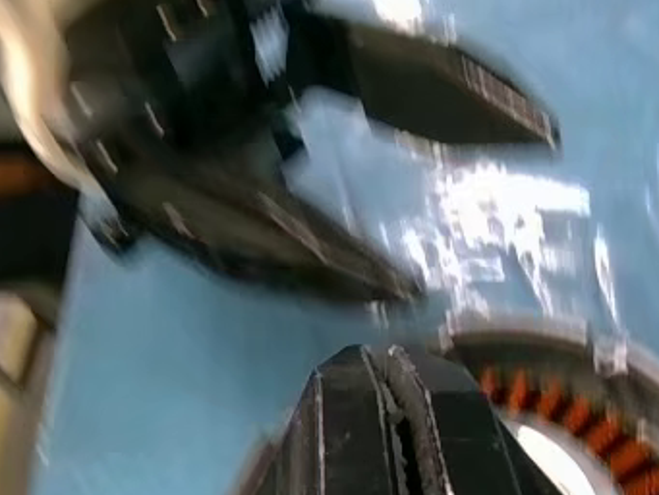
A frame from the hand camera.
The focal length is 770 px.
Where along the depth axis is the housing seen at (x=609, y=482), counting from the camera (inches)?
Looks like 4.9 inches.
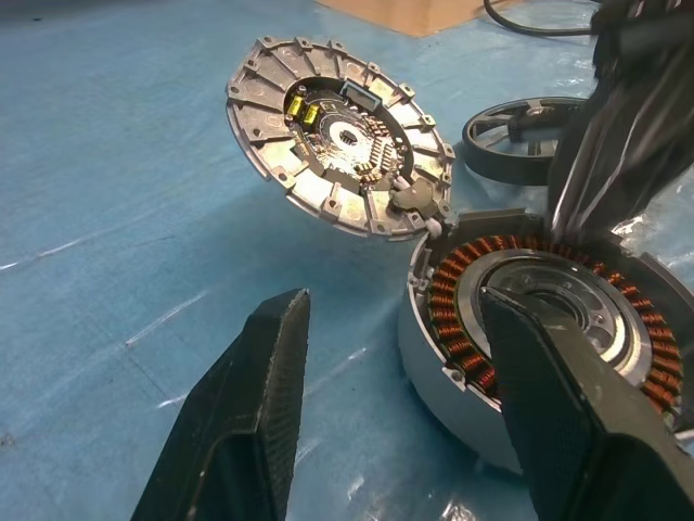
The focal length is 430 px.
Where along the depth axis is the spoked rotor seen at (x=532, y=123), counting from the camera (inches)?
Looks like 8.8 inches.
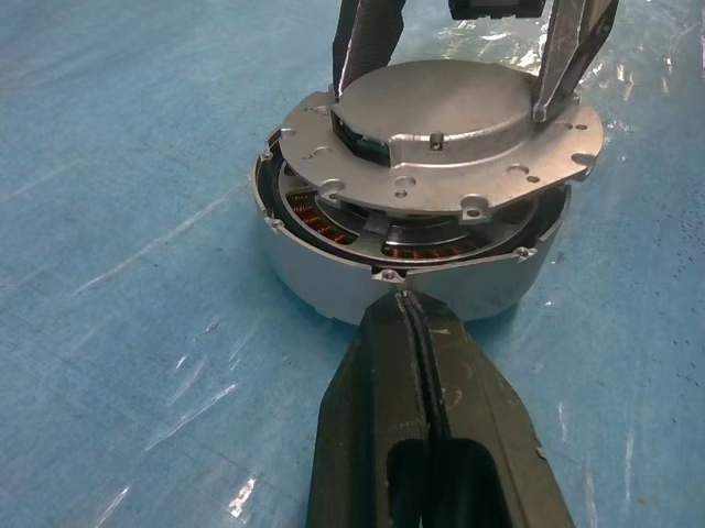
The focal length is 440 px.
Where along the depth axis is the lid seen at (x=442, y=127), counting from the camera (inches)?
Looks like 4.1 inches.
